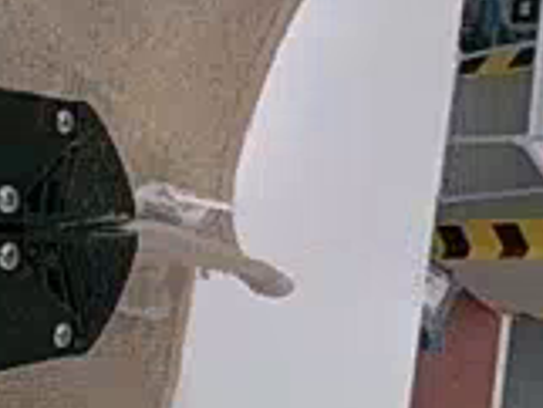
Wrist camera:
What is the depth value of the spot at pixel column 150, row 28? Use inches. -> 11.6 inches.
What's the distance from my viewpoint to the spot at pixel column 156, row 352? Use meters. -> 0.290 meters.
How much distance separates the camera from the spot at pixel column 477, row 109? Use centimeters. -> 233.3 centimeters.
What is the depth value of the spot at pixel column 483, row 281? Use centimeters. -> 241.4 centimeters.
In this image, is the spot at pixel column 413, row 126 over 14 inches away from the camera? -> Yep.
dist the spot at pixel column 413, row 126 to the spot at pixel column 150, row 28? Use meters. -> 0.253 meters.
